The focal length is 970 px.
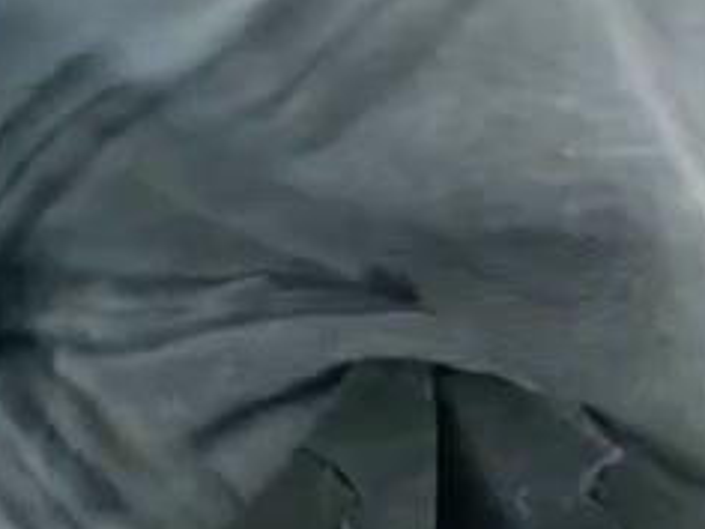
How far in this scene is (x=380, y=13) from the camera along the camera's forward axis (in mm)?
122

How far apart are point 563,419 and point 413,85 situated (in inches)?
2.15

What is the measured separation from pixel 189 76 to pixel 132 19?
11mm

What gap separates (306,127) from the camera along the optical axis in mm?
124

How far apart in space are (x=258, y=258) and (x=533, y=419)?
5.4 cm

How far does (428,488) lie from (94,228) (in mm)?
74

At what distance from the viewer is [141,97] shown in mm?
125

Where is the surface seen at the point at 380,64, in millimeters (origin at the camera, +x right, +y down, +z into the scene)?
(4, -26, 123)

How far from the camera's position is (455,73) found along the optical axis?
0.12 meters

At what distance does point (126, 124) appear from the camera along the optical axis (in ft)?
0.41

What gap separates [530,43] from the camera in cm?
12.1

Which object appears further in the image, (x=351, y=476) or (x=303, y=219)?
(x=303, y=219)

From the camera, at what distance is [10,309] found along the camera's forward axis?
13.4 cm

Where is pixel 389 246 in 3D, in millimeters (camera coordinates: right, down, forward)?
(5, -2, 122)

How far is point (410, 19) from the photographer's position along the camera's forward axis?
12.2 cm

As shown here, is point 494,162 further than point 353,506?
Yes

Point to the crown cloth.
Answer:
[371,333]
